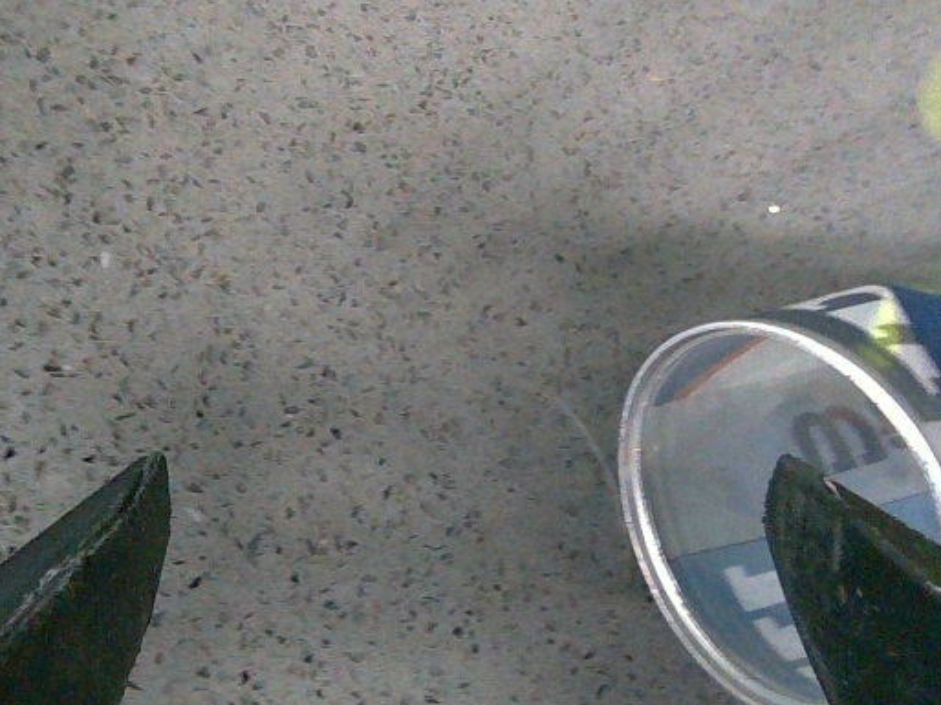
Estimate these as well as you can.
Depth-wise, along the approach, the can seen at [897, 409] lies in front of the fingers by 21 millimetres.
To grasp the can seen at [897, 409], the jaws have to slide right.
